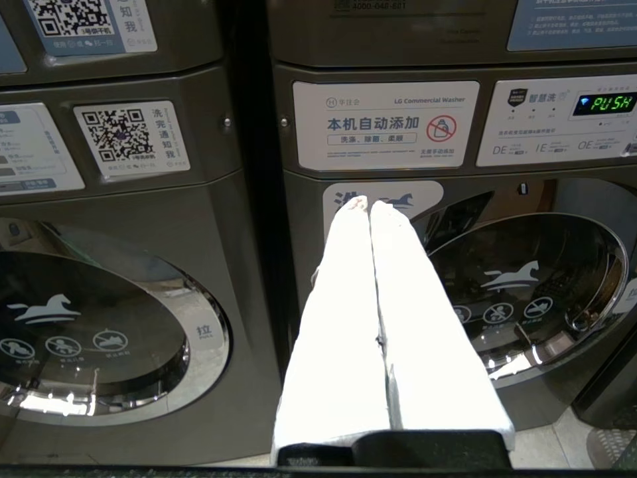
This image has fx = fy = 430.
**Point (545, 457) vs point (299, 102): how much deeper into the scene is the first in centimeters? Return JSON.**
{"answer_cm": 63.4}

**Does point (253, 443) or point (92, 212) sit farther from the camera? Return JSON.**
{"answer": "point (253, 443)"}

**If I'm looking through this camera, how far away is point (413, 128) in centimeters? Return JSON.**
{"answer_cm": 48.4}

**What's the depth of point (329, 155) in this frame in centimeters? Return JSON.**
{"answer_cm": 50.7}

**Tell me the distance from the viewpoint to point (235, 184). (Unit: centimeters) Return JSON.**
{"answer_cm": 56.3}

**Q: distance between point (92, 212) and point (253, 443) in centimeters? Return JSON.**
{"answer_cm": 76.7}

